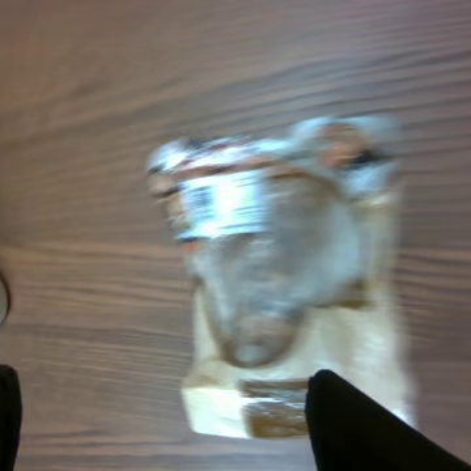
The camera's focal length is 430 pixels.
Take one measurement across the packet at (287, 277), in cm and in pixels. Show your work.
Physical size ≈ 17.9 cm
Edge pixels: (270, 140), (304, 401)
Size in the image = sqrt((304 - 270)^2 + (401 - 140)^2) = 263 px
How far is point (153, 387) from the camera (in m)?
0.34
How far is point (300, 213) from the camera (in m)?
0.27
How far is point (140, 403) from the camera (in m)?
0.35
